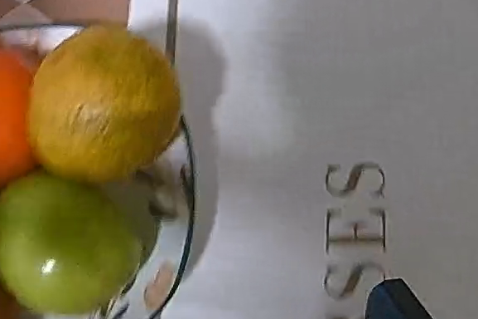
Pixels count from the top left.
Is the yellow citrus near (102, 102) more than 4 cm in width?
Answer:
yep
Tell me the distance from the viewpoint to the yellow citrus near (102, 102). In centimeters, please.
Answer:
16.5
